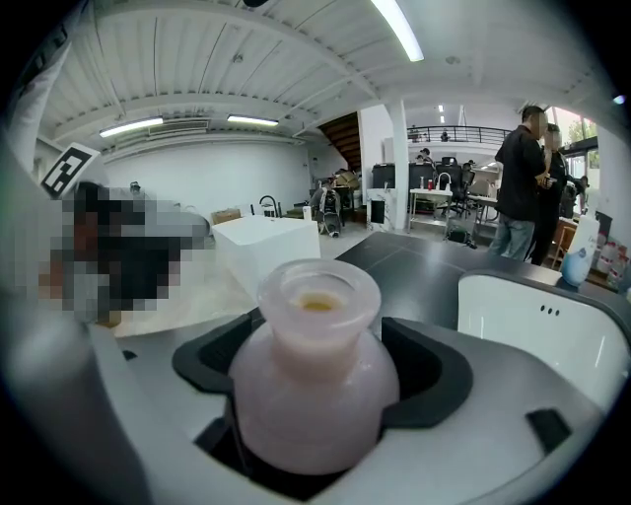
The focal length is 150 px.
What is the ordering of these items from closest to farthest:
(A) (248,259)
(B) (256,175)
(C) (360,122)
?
(A) (248,259)
(C) (360,122)
(B) (256,175)

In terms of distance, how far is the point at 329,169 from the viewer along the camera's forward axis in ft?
17.64

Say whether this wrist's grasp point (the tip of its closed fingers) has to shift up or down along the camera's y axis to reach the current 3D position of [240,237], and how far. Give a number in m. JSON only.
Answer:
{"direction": "up", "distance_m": 0.147}

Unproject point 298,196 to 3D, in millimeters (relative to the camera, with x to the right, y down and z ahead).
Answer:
(-603, -1851, 5164)

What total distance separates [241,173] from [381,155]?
12.636 ft

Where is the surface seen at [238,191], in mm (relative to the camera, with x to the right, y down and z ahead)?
(-2187, -1604, 3809)

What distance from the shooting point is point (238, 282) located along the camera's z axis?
1.61 metres

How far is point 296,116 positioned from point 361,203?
8.691ft

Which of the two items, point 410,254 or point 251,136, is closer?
point 410,254

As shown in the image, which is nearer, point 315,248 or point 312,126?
point 315,248

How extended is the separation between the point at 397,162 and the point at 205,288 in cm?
364.2

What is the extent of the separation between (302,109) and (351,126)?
4.468 feet

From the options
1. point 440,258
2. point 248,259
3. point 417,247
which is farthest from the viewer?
point 248,259

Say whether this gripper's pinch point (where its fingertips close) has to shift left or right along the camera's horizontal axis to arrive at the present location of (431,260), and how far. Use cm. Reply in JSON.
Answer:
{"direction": "right", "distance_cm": 20.4}

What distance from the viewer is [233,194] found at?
3732 mm

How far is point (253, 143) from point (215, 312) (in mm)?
4539

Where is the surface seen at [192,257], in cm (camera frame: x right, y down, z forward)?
(-244.3, 19.6, 248.0)

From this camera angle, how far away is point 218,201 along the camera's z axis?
11.504ft

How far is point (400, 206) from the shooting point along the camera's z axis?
257.6 centimetres

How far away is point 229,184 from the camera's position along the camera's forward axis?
3592mm

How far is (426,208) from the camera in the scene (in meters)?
2.54

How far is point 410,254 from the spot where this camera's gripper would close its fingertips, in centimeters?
22.8

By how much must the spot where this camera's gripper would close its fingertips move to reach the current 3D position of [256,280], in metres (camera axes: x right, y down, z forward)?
(-0.455, 0.205, 1.016)

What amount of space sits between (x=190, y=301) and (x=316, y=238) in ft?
5.15

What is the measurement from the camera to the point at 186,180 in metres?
2.81

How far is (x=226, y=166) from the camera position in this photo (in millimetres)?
3389

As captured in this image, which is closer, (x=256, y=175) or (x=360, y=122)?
(x=360, y=122)
